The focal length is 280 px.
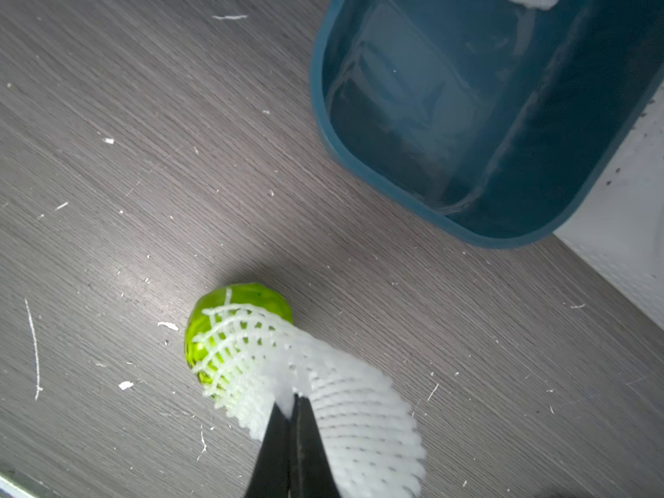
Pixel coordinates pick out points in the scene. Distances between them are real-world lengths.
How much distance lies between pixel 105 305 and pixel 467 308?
0.29 metres

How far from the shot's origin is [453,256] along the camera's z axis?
23.4cm

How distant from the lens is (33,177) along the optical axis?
0.18 meters

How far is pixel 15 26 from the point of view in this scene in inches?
6.44

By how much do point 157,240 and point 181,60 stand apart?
0.397 ft

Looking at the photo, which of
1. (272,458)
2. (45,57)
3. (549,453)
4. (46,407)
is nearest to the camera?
(272,458)

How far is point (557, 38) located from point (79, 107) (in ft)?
1.12

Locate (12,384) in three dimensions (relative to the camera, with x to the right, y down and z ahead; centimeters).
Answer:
(-25.8, 10.2, 19.0)

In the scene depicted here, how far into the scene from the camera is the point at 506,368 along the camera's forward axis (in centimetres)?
25.4

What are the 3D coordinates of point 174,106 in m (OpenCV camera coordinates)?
(-0.113, -0.096, 0.187)

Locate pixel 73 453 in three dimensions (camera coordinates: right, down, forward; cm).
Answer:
(-21.8, 16.2, 20.5)

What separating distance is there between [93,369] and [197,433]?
97 millimetres

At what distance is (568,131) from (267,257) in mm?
214

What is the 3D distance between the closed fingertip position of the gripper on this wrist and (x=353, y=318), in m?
0.14

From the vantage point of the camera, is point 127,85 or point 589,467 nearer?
point 127,85

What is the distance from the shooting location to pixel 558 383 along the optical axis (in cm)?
26.3

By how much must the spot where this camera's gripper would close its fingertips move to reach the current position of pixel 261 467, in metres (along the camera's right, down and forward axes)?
(-0.004, -0.005, -0.032)

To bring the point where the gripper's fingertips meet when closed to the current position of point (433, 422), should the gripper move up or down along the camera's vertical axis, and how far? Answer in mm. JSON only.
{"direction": "down", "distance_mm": 87}

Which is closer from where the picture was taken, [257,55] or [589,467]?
[257,55]

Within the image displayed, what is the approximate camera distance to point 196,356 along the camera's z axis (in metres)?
0.15

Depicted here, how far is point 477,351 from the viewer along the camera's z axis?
24.8cm

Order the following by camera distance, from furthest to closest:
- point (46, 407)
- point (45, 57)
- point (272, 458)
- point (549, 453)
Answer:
1. point (549, 453)
2. point (46, 407)
3. point (45, 57)
4. point (272, 458)

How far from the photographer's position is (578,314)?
0.26m

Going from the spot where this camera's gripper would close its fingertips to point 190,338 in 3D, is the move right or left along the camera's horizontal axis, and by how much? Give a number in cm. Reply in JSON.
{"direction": "left", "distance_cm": 7.3}

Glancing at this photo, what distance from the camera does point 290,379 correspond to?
0.320 feet

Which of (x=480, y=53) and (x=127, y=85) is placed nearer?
(x=127, y=85)

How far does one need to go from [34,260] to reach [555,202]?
1.177ft
